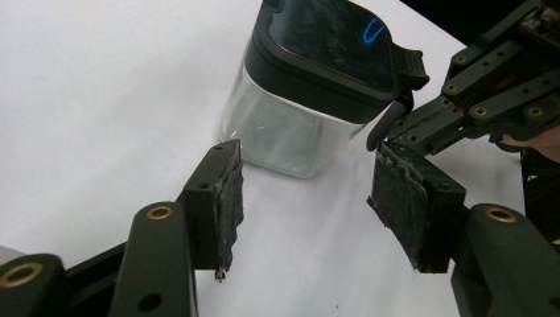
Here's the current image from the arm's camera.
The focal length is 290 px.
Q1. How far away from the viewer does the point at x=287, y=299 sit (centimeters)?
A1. 15.3 centimeters

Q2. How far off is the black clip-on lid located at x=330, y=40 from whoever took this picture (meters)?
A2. 0.139 meters

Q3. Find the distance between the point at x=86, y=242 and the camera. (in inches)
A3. 5.2 inches

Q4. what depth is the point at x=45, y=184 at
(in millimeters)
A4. 139 millimeters

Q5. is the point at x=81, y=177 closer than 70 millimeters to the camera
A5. nope

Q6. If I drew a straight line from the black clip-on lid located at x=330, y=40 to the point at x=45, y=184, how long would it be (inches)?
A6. 6.1 inches

